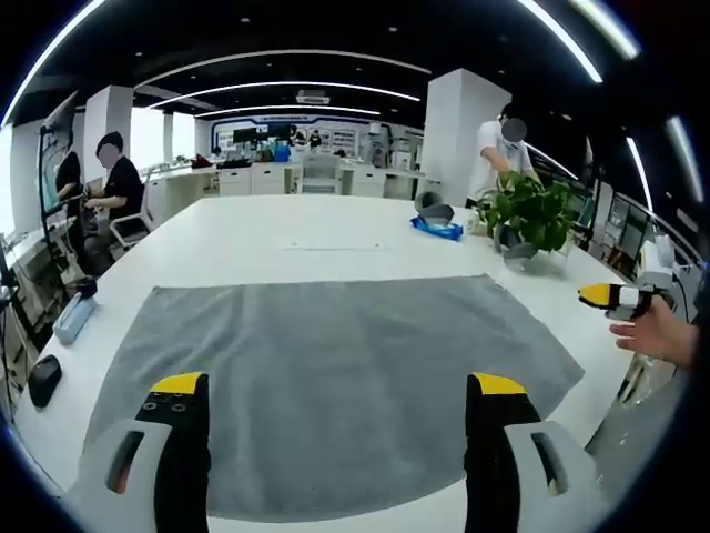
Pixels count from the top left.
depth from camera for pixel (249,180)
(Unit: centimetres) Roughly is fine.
About 243 centimetres from the camera.
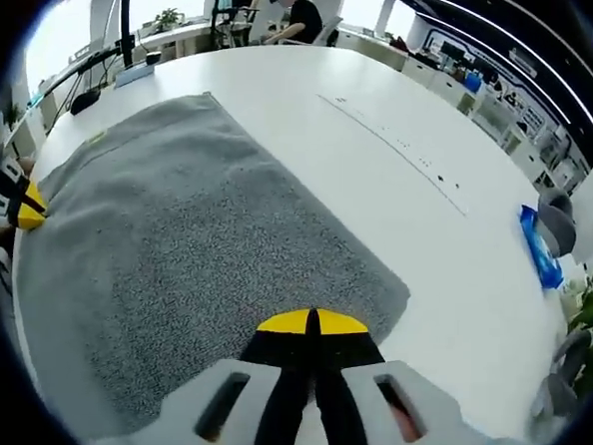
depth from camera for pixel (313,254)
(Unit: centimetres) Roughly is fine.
About 13 centimetres from the camera.
